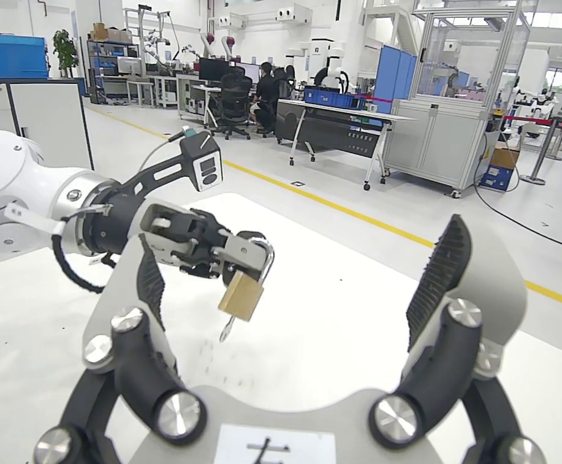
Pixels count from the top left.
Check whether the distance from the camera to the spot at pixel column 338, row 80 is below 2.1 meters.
no
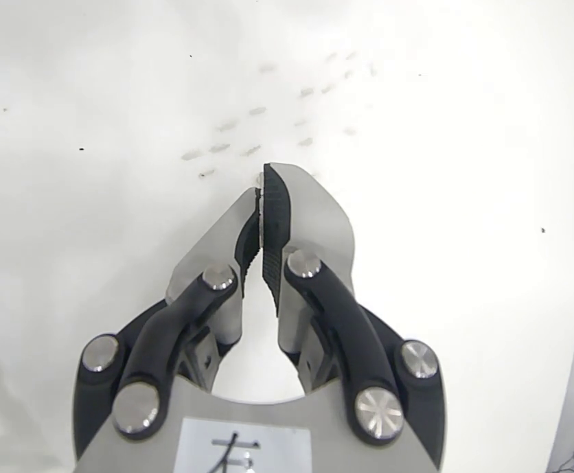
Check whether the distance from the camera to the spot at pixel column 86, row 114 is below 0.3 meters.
no
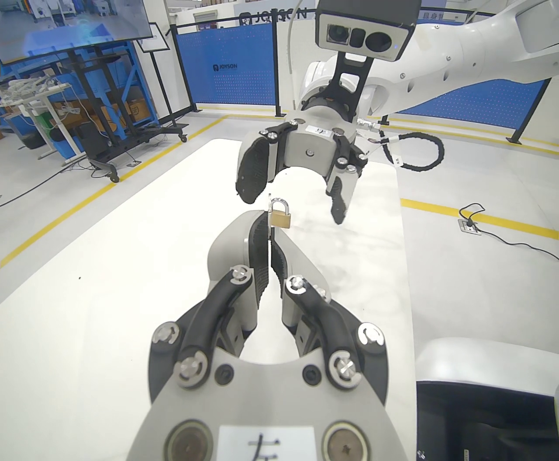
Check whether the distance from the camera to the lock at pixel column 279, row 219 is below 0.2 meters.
no
